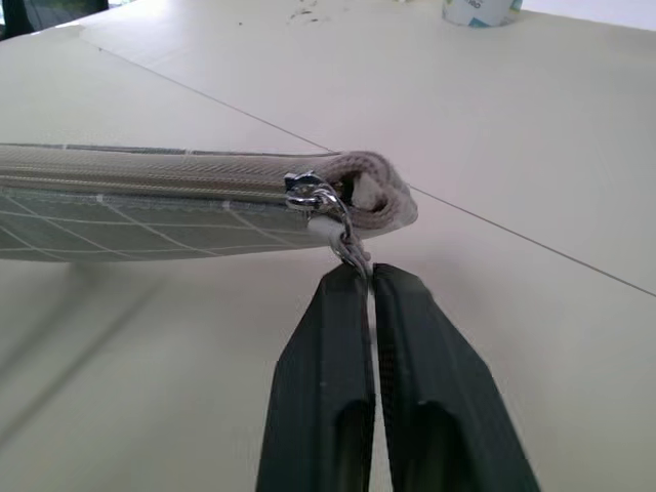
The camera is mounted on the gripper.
Question: Of the two, point (x=44, y=340) and point (x=387, y=281), which one is farther back?
Answer: Farther: point (x=44, y=340)

Question: camera to point (x=352, y=356) distance pls
(Unit: m)
Answer: About 0.064 meters from the camera.

Question: Distance of point (x=91, y=23) relative to point (x=352, y=356) (m)?
Answer: Looks like 0.738 meters.

Question: Judge whether point (x=499, y=23) lies more than 0.3 meters away from the camera.
Answer: Yes

Question: How far is point (x=273, y=33) from me, looking through this camera (m)?
Answer: Point (x=273, y=33) sits about 0.510 meters away.

